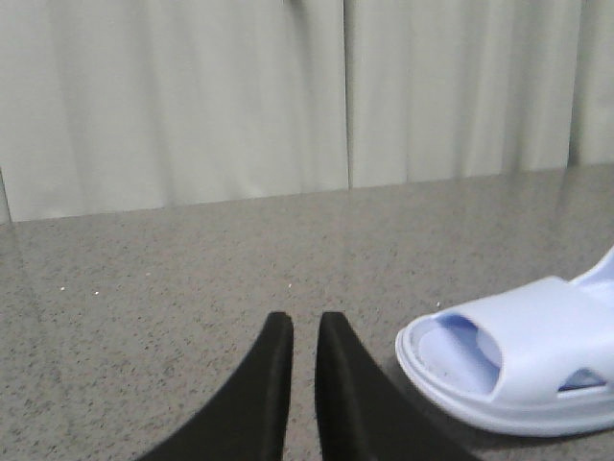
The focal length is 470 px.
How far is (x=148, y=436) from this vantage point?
268 mm

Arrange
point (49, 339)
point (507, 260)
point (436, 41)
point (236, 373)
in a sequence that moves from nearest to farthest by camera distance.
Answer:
point (236, 373)
point (49, 339)
point (507, 260)
point (436, 41)

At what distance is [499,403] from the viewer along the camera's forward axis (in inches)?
9.49

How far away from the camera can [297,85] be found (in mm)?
620

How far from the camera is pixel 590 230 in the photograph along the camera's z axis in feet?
1.743

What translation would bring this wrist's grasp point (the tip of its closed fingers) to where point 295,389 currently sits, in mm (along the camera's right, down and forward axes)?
(-7, 79, 184)

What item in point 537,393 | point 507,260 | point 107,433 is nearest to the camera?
point 537,393

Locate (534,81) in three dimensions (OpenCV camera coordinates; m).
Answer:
(0.346, -0.198, 0.726)

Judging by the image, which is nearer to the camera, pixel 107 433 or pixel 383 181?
pixel 107 433

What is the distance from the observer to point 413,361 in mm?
263

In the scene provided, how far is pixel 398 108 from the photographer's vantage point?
26.09 inches

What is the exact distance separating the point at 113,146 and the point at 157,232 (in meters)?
0.124

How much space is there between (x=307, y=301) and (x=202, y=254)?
0.450 feet

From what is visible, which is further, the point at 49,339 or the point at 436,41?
the point at 436,41

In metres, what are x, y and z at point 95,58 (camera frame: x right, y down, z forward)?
(-0.235, -0.169, 0.528)

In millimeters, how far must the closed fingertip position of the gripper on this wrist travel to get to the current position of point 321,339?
19

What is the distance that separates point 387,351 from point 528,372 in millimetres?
107

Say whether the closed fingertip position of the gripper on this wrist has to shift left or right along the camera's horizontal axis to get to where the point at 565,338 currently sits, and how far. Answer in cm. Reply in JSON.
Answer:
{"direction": "right", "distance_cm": 13.9}

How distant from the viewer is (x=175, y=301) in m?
0.400

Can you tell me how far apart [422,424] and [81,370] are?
312 mm

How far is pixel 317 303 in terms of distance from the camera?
0.395 m

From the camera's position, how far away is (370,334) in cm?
35.3

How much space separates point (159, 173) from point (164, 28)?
17.3 centimetres

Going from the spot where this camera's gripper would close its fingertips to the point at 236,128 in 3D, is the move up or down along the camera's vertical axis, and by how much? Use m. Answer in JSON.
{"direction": "up", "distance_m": 0.140}

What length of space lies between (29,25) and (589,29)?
77.1cm

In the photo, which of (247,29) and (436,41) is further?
(436,41)

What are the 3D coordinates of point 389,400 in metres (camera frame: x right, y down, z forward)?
(0.013, 0.031, 0.077)
